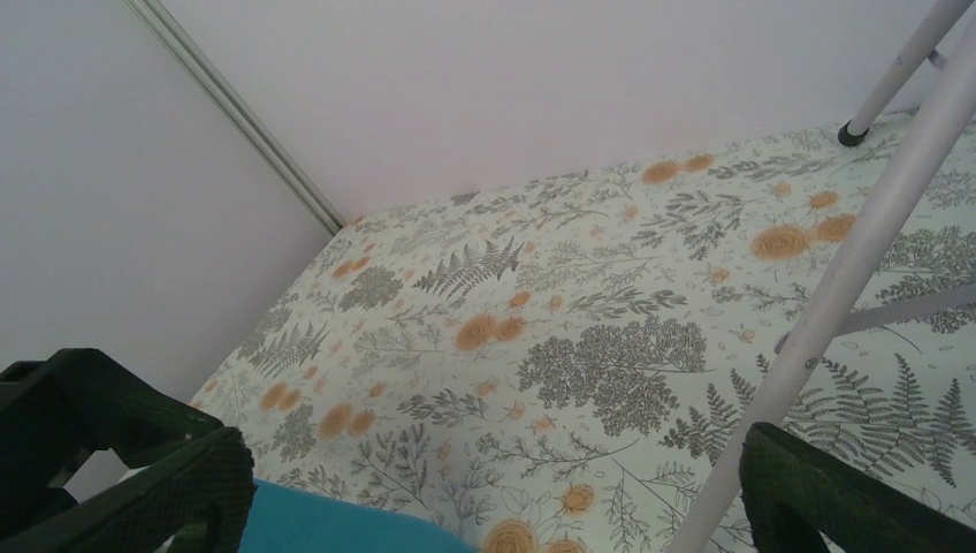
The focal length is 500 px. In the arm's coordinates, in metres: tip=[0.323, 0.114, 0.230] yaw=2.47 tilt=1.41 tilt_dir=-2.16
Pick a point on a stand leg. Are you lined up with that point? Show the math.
Stand leg: at (946, 110)
Spot straight below the gripper: below the picture
Offset right in the picture ~ 0.137 m
Offset up in the picture ~ 0.096 m
Picture right, in the arm's axes = (cos(yaw), sin(yaw)) = (cos(2.47), sin(2.47)) = (-0.783, 0.622)
Picture up, in the arm's axes = (-sin(yaw), cos(yaw)) = (-0.622, -0.783)
Move = offset right * picture right + offset up * picture up = 0.137 * (-0.783, 0.622) + 0.096 * (-0.622, -0.783) = (-0.167, 0.010) m
Goal = tip + move = (0.323, 0.114) + (-0.167, 0.010) = (0.156, 0.124) m
Distance to move = sqrt((-0.167)**2 + 0.010**2) = 0.167 m
Lined up (within 0.02 m)? 0.167 >= 0.02, so no
